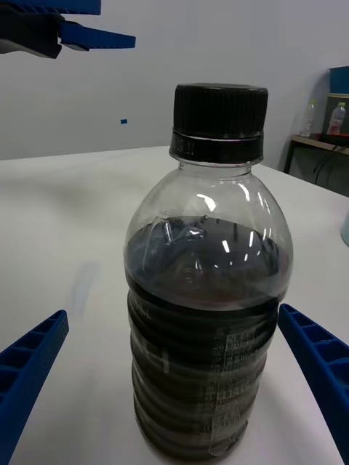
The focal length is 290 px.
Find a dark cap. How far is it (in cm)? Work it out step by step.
Position in the image: (209, 123)
Edge pixels: (173, 119), (262, 127)
Size in the image = sqrt((262 - 173)^2 + (127 - 119)^2) = 89 px
True size ≈ 2.8 cm
Depth = focal length * true size / size in the image = 290 * 2.8 / 89 = 9.1 cm
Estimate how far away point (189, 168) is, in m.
0.095
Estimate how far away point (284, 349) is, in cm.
22.3
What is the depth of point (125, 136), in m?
1.271
